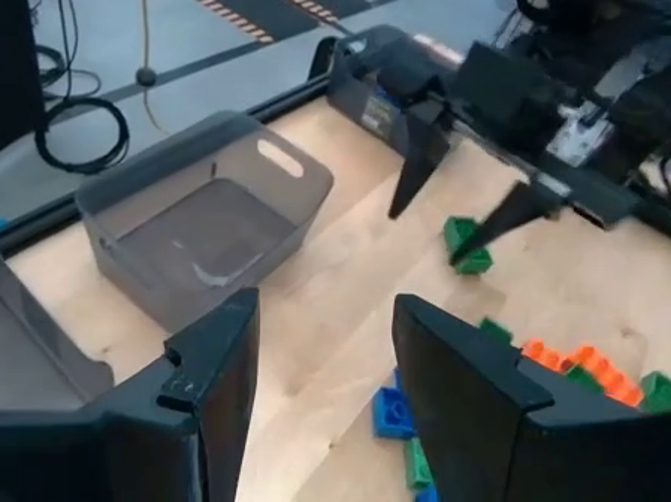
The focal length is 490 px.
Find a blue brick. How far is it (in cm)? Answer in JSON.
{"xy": [392, 410], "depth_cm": 37.4}
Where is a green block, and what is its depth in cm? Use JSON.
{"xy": [455, 223], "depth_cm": 53.7}
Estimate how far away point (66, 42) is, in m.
2.087
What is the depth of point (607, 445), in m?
0.045
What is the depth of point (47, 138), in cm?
164.9
